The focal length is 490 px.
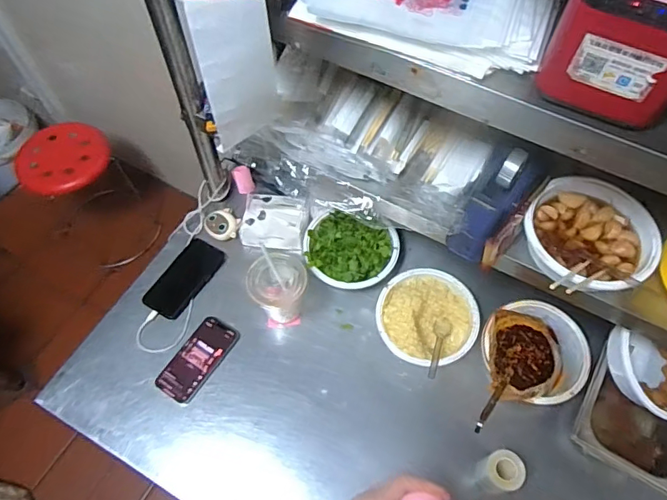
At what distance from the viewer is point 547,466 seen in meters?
0.777

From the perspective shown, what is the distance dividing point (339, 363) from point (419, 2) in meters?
0.569

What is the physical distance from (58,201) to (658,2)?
80.05 inches

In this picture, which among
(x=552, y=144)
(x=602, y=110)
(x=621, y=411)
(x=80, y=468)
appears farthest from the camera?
(x=80, y=468)

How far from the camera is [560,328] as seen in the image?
806 millimetres

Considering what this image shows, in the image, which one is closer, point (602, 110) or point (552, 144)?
point (602, 110)

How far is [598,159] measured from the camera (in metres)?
0.483

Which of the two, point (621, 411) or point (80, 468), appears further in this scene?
point (80, 468)

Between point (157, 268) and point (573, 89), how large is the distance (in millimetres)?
763

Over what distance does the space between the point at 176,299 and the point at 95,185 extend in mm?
1206

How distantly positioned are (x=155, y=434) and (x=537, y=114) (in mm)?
716

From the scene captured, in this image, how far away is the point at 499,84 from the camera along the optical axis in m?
0.489

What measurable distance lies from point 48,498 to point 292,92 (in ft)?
4.448

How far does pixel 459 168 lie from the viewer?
70.8 cm

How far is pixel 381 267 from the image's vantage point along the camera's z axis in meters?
0.898

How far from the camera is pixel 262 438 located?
784 millimetres

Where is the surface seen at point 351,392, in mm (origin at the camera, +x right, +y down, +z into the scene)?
(30, 238, 817)

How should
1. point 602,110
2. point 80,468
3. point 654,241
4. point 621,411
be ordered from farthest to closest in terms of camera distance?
point 80,468, point 621,411, point 654,241, point 602,110

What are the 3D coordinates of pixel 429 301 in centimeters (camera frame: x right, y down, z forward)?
(16.7, 8.9, 84.1)

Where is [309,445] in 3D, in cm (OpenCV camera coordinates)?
(-3.8, 31.1, 77.8)

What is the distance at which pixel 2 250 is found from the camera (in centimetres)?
181.9

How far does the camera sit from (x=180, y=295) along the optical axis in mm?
903

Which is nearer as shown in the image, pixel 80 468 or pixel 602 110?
pixel 602 110
